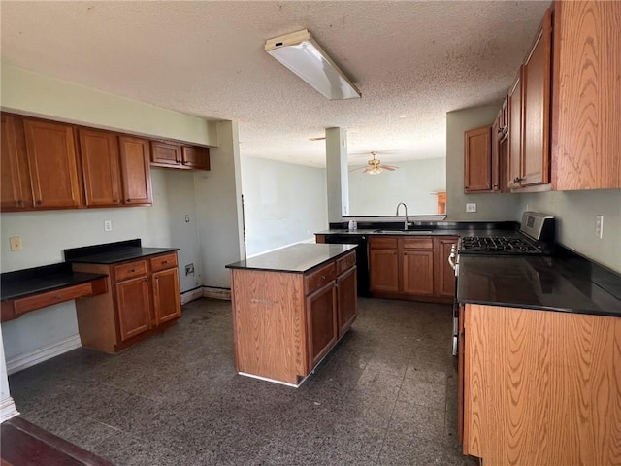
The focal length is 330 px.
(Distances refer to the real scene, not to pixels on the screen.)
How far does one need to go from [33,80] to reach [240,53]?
1608mm

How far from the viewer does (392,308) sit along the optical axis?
12.6 ft

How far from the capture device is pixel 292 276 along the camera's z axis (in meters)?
2.21

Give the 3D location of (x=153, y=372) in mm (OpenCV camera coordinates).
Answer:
(-1236, 1099, 2570)

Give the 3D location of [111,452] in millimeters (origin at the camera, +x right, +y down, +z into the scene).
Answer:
(-1058, 1166, 1729)

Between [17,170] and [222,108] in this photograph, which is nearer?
[17,170]

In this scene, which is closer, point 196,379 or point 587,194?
point 587,194

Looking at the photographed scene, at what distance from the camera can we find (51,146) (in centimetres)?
266

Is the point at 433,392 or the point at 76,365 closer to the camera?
the point at 433,392

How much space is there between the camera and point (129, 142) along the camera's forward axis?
3.31 meters

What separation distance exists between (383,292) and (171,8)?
3.56 metres

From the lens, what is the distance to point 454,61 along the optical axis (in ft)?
8.14

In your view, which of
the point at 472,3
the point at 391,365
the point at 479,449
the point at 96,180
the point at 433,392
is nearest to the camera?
the point at 479,449

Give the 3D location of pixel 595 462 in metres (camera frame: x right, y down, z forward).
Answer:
(1.11, 0.90, 1.27)

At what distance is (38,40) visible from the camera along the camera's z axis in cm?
197

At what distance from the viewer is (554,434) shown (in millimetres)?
1314

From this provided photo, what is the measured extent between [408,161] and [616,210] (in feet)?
27.1

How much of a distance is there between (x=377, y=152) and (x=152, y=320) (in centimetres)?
566

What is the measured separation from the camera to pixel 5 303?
2.20 metres

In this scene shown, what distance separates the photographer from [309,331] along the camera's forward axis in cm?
226

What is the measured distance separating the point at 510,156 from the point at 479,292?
129 cm

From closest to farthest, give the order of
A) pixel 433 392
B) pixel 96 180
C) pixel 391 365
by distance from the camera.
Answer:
1. pixel 433 392
2. pixel 391 365
3. pixel 96 180

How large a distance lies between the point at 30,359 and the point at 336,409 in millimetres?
2618
